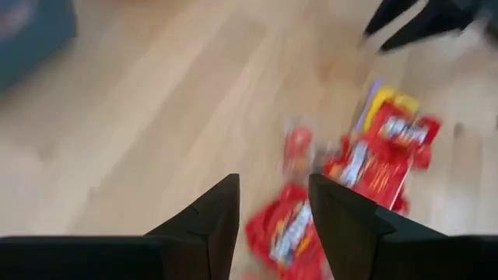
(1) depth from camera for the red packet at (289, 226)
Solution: 21.2 cm
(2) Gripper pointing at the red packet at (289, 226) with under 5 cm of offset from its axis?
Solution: no
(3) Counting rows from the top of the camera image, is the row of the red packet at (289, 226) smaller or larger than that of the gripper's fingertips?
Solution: larger
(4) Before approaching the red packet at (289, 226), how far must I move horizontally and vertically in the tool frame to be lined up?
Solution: right: 2.2 cm, down: 8.4 cm
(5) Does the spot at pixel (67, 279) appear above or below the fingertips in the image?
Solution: below
